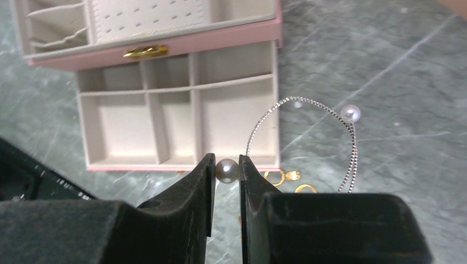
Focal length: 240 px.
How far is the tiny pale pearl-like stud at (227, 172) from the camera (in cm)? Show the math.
Physical size ≈ 1.7 cm
Endpoints: (227, 158), (227, 183)
Size in pixels = 183 − 158 = 25 px
Depth = focal length × physical size ÷ size in pixels = 240 × 1.7 ÷ 25 = 16.3 cm
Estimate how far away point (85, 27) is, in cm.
21.2
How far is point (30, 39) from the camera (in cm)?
21.2
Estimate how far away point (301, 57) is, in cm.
24.5
